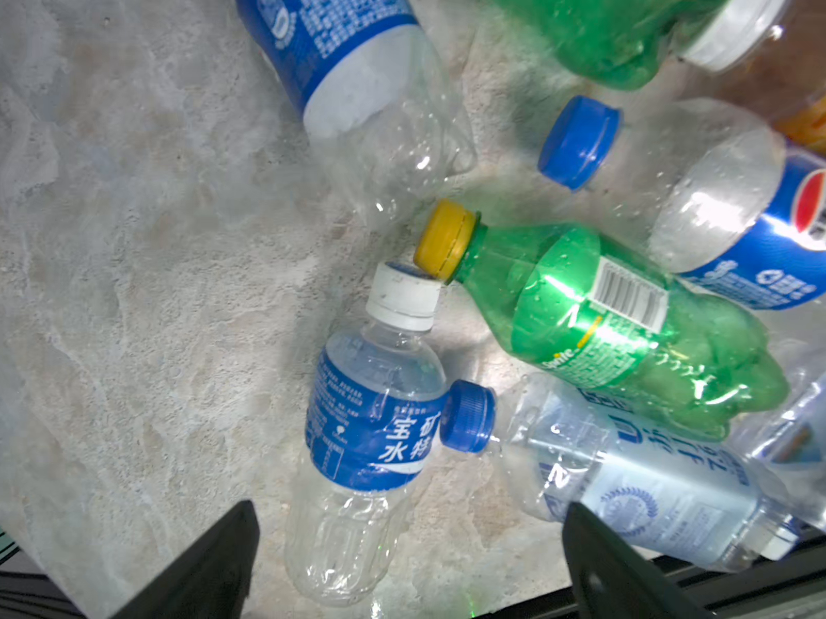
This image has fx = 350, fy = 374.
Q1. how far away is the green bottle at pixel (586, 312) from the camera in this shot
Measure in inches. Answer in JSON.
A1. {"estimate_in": 5.1}

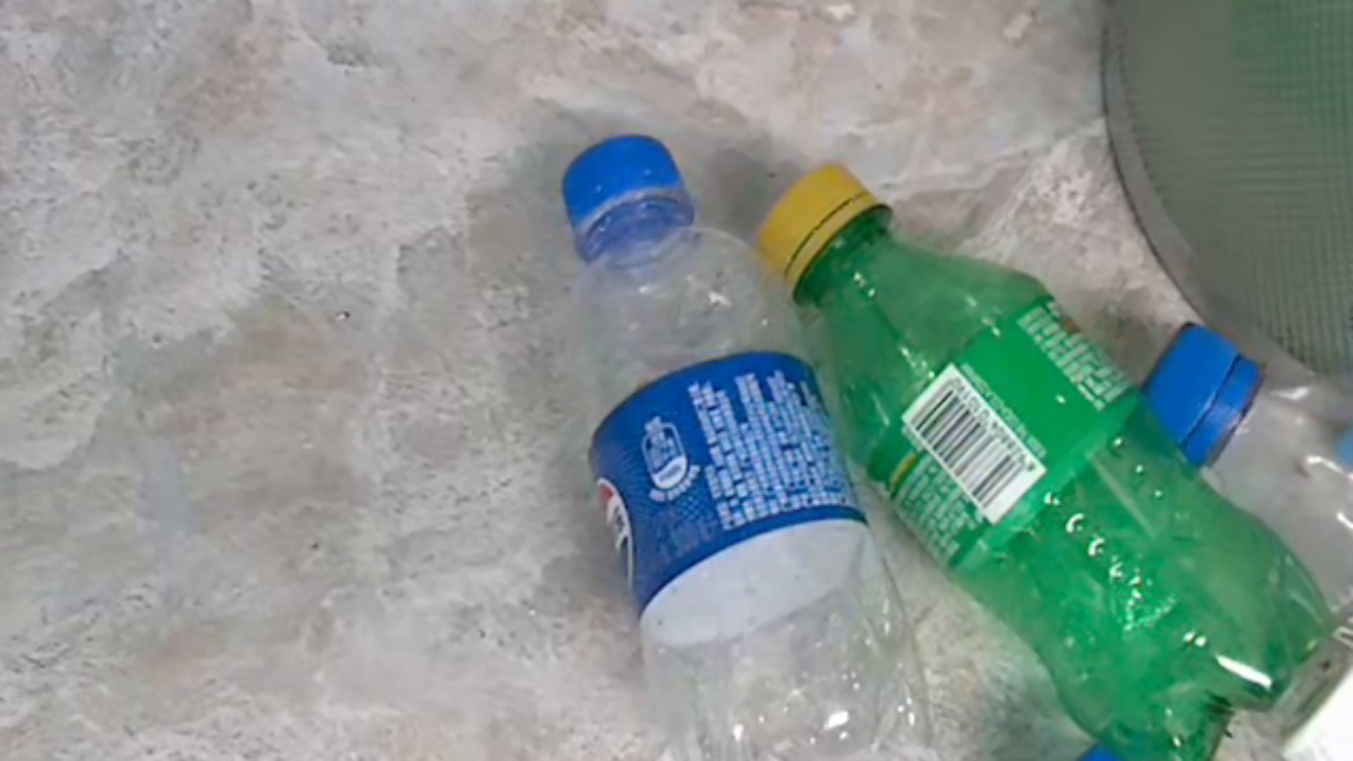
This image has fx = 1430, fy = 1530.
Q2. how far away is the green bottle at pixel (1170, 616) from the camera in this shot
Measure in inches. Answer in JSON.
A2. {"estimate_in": 12.4}

